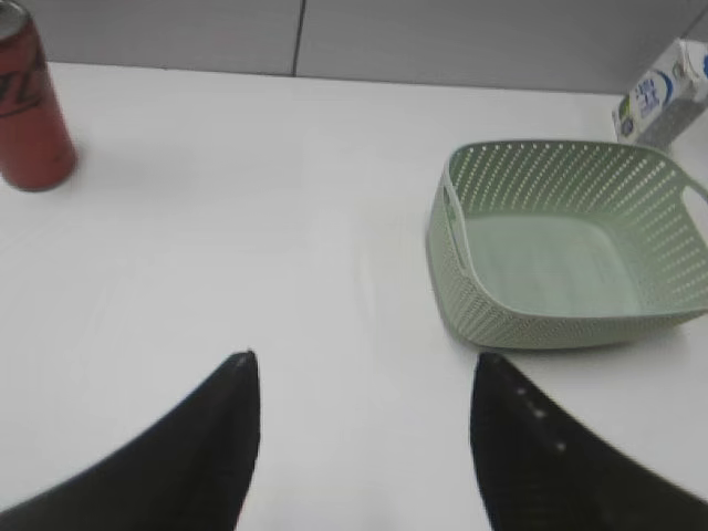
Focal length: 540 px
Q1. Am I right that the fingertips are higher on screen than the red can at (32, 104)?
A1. No.

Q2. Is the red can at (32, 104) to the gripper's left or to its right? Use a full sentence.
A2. Relative to the end effector, the red can at (32, 104) falls on the left.

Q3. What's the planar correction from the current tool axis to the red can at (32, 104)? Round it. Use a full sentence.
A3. The sideways and vertical offset from the gripper's axis to the red can at (32, 104) is 21 cm left and 4 cm up.

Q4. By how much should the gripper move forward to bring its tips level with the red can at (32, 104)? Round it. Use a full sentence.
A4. The forward offset of the red can at (32, 104) from the gripper's fingertips along the approach axis is 26 cm.

